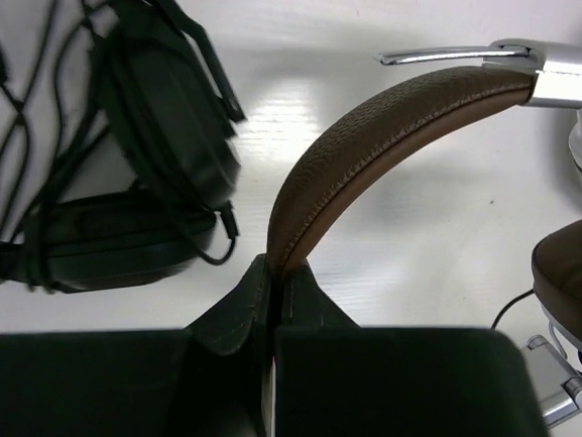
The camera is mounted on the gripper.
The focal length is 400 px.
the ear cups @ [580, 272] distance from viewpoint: 5.7 inches.
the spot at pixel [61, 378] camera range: 1.3 inches.
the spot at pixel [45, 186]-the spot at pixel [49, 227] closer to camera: The spot at pixel [49, 227].
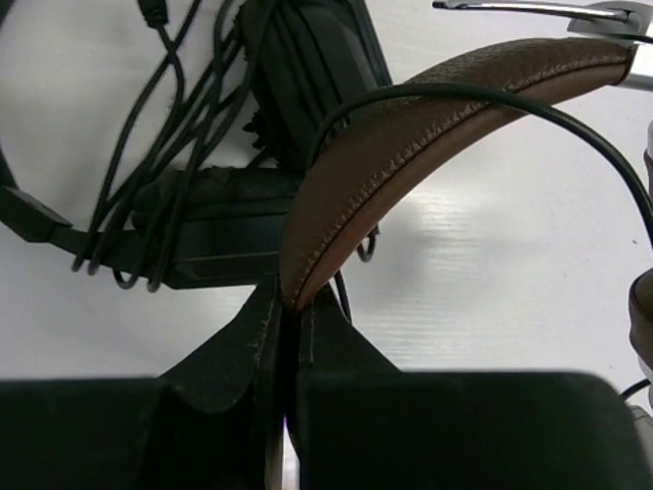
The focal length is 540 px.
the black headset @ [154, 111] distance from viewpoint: 9.7 inches.
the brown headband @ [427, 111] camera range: 4.1 inches.
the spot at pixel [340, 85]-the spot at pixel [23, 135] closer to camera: The spot at pixel [340, 85].
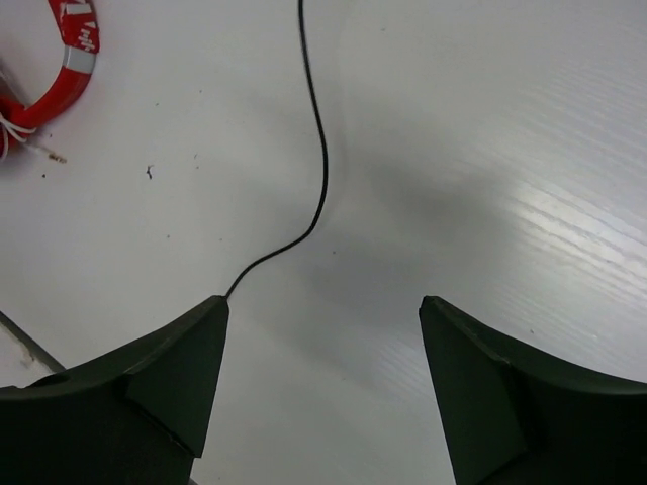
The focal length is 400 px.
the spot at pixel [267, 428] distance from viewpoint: 10.8 inches.
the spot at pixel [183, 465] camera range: 4.0 inches.
